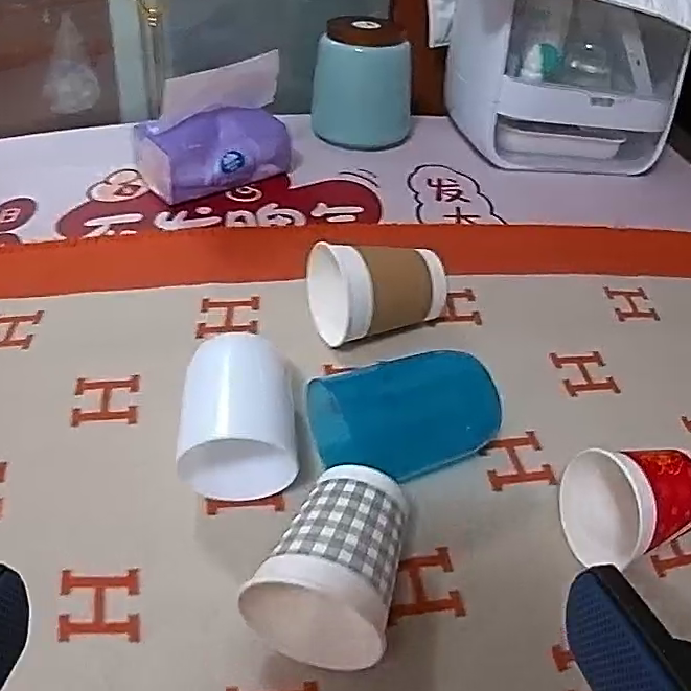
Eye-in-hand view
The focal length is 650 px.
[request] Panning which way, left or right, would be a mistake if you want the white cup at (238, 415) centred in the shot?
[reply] right
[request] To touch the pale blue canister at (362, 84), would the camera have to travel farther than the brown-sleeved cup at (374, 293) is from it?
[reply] yes
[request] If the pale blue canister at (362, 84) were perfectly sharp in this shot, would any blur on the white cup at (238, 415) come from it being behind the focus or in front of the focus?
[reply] in front of the focus
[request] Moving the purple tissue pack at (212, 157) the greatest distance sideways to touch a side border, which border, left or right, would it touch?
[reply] right
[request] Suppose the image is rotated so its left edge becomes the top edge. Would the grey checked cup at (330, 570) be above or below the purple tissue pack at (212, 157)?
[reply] below
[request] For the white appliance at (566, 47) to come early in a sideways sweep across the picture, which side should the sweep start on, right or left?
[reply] right
